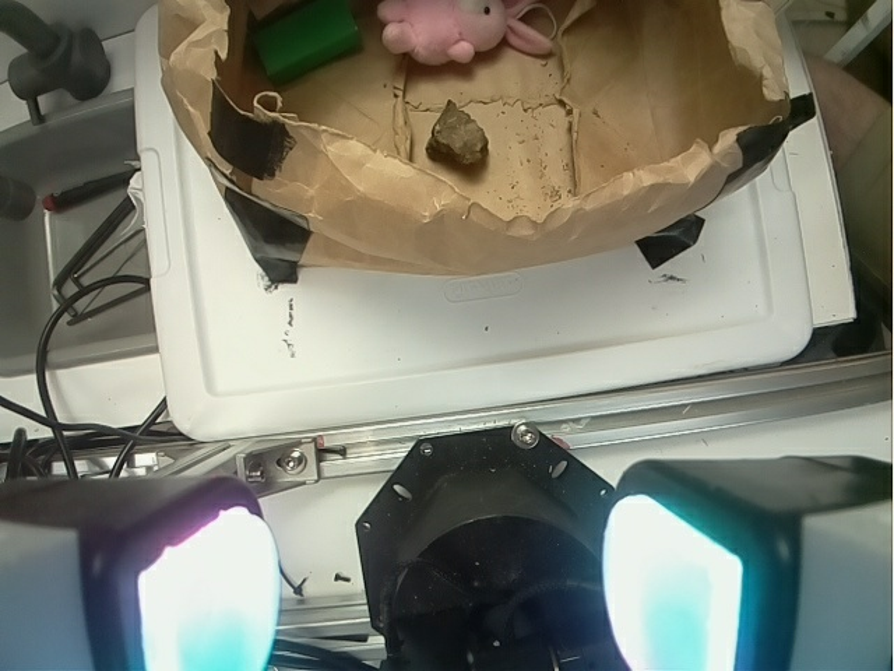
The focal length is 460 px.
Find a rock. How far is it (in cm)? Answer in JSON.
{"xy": [457, 140], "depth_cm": 26.5}
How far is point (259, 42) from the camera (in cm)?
27.2
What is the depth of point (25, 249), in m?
0.371
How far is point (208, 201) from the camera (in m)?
0.293
